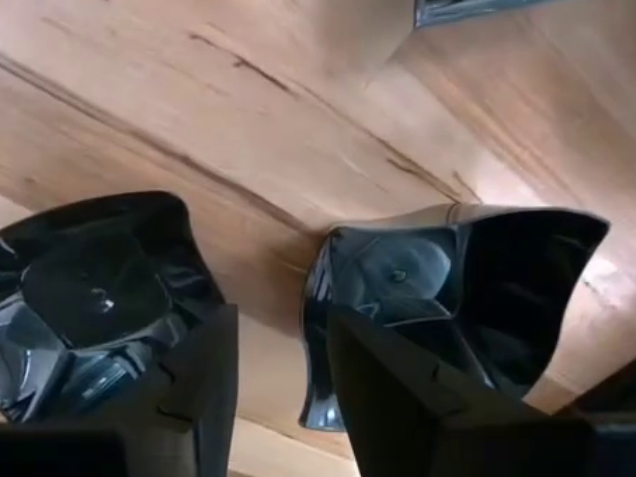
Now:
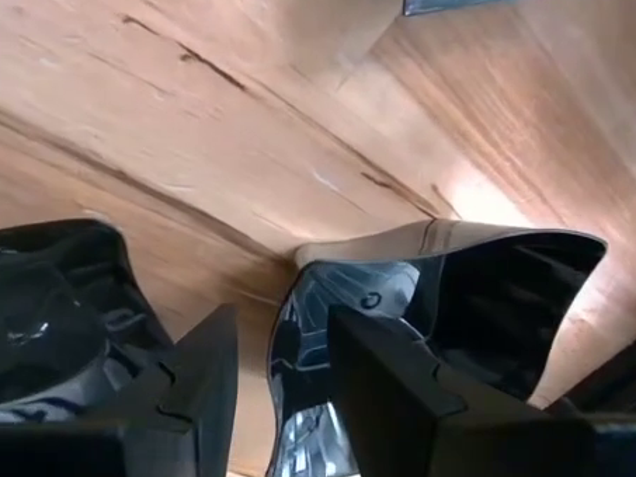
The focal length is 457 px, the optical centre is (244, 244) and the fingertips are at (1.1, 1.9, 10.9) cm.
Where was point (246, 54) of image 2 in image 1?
[287, 61]
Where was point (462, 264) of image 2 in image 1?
[479, 242]
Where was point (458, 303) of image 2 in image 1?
[481, 282]
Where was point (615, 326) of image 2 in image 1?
out of view
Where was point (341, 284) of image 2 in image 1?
[369, 260]
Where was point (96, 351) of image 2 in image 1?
[161, 307]
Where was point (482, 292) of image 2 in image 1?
[502, 270]
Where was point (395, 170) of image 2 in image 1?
[418, 158]
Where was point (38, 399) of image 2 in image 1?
[119, 343]
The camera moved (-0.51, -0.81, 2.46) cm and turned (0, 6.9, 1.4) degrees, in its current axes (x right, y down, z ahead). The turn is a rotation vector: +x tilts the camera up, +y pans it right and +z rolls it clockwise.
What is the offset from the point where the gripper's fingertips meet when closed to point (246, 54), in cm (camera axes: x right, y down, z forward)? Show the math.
Same point in image 1: (287, 61)
Lens distortion: small
With the camera's turn undone = (287, 61) rotated by (0, -6.9, -1.4) degrees = (227, 61)
Shift in x = 227 - 246 = -19 px
Pixels from centre = 227 - 244 = -17 px
Depth = (focal length × move right - pixels from centre × move ahead) / shift = (457 × (-0.51) - (-17) × 2.46) / (-19) = (-233.07 - (-41.82)) / (-19) = -191.25 / (-19) = 10.1 cm
Right of the camera = (x - centre x) × depth / focal length = (246 - 244) × 10.1 / 457 = 0.0 cm
Down from the camera = (y - centre y) × depth / focal length = (54 - 244) × 10.1 / 457 = -4.2 cm
Offset = (right, down, depth) - fingertips = (0.0, -4.2, 10.1) - (1.1, 1.9, 10.9) = (-1.1, -6.1, -0.8) cm
Is that point where the fingertips would close? no
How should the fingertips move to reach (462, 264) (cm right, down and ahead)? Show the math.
Same point in image 1: (479, 242)
Lens distortion: small
With the camera's turn undone = (479, 242) rotated by (0, -6.9, -1.4) degrees = (413, 237)
Shift in x = 413 - 462 = -49 px
Pixels from centre = 413 - 244 = 169 px
Depth = (focal length × move right - pixels from centre × move ahead) / shift = (457 × (-0.51) - 169 × 2.46) / (-49) = (-233.07 - 415.74) / (-49) = -648.81 / (-49) = 13.2 cm
Right of the camera = (x - centre x) × depth / focal length = (462 - 244) × 13.2 / 457 = 6.3 cm
Down from the camera = (y - centre y) × depth / focal length = (264 - 244) × 13.2 / 457 = 0.6 cm
Offset = (right, down, depth) - fingertips = (6.3, 0.6, 13.2) - (1.1, 1.9, 10.9) = (5.2, -1.3, 2.3) cm
Is that point where the fingertips would close? no
